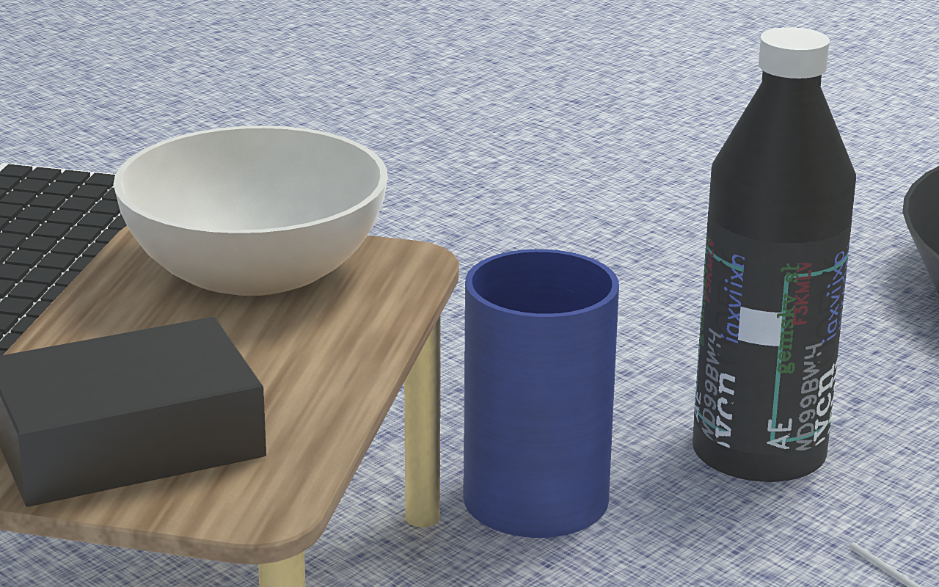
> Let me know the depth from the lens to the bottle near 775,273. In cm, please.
around 87.7 cm
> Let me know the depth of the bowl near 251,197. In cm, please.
around 86.3 cm
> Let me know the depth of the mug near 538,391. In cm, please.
around 84.8 cm
